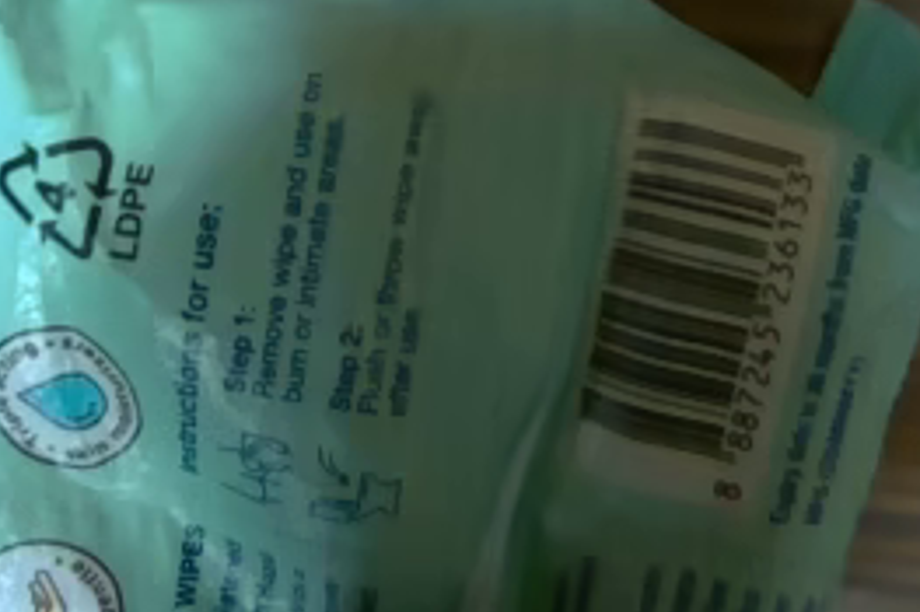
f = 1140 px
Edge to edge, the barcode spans 14 mm.
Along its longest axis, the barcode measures 26 mm.
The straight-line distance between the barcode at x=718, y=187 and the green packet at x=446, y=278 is 22 mm.
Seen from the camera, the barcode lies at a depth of 86 mm.
